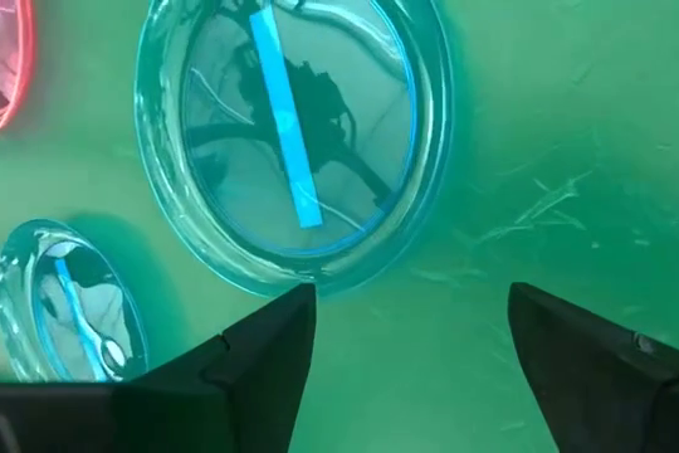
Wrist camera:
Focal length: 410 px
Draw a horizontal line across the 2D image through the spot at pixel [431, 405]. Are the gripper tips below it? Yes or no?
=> no
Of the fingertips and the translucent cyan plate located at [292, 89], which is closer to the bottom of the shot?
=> the fingertips
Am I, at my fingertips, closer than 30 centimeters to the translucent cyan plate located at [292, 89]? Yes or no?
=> yes
